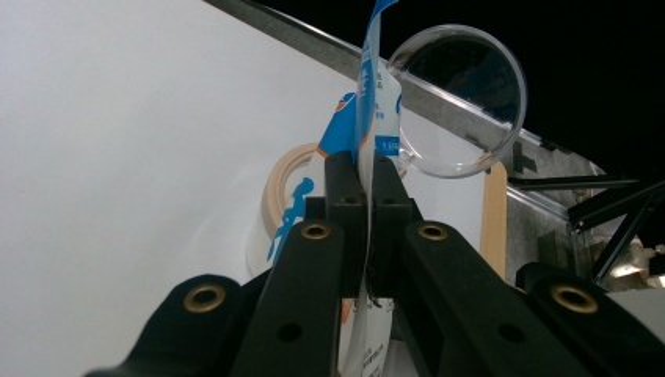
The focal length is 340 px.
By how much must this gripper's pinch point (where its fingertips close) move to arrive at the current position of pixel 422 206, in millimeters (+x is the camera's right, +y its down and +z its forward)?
(80, 15, 227)

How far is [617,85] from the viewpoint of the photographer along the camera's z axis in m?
1.077

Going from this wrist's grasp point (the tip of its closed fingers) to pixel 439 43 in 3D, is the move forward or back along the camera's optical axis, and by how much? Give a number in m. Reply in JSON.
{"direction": "forward", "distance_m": 0.066}

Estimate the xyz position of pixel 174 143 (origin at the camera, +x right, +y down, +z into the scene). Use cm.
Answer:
(-13.1, -3.8, 28.2)

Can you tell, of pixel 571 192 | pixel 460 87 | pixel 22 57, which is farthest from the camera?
pixel 571 192

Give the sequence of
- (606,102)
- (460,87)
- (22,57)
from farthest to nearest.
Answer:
1. (606,102)
2. (22,57)
3. (460,87)

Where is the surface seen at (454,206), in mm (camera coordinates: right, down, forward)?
(127, 18, 355)

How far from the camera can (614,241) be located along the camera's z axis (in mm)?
1297

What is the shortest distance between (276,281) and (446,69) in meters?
0.167

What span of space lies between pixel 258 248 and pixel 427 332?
0.188 metres

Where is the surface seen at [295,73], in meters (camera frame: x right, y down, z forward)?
(-0.040, -0.128, 0.374)

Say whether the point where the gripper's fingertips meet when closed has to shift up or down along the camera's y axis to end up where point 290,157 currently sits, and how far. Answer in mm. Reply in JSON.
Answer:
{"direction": "up", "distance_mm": 20}

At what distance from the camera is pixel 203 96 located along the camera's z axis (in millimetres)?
316

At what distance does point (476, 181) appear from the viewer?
0.389 m

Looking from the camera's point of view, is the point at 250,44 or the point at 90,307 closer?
the point at 90,307

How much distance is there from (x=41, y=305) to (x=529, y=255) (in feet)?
4.723

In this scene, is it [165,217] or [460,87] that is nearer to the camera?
[460,87]

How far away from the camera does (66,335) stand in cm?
19.7

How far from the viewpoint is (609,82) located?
1074 mm

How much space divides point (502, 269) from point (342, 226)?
310mm

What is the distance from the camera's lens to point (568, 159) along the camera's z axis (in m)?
1.667

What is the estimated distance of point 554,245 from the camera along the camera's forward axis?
1.356 meters

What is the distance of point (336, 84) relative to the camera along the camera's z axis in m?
0.387

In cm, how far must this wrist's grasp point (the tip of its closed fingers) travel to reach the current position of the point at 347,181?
1.3

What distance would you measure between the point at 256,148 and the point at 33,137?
162mm

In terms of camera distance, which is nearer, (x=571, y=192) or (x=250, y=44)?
(x=250, y=44)
